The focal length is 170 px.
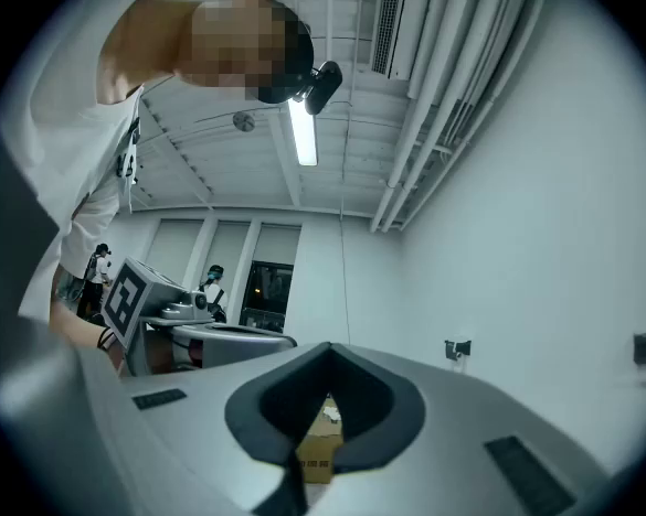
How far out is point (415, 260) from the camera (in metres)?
1.846

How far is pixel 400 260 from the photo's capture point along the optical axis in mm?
2229

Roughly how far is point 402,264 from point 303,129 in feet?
6.638

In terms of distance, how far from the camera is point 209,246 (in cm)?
265.7

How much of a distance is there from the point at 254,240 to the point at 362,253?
170.7 centimetres

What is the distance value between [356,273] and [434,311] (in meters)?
1.113

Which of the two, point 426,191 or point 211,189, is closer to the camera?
point 426,191

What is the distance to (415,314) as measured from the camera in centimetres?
166.7

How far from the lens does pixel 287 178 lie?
6.090 ft

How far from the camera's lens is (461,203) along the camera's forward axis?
1.081m

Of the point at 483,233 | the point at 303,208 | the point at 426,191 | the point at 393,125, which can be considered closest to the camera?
the point at 483,233

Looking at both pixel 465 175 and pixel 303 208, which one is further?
pixel 303 208

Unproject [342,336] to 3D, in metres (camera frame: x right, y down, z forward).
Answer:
(0.242, 0.985, 1.944)

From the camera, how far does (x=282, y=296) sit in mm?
2383

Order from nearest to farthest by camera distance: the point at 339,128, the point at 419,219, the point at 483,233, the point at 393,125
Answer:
1. the point at 483,233
2. the point at 393,125
3. the point at 339,128
4. the point at 419,219

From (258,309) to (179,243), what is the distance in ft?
7.148

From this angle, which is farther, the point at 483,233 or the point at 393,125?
the point at 393,125

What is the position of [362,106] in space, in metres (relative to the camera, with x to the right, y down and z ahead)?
(0.340, -1.365, 1.158)

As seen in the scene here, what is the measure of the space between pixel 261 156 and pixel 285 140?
557 millimetres

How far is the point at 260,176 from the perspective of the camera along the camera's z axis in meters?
2.170

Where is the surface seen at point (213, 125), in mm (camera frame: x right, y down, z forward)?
(-1272, -1522, 1420)

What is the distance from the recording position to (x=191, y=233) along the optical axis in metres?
2.771

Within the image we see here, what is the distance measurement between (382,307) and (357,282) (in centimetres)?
46.2
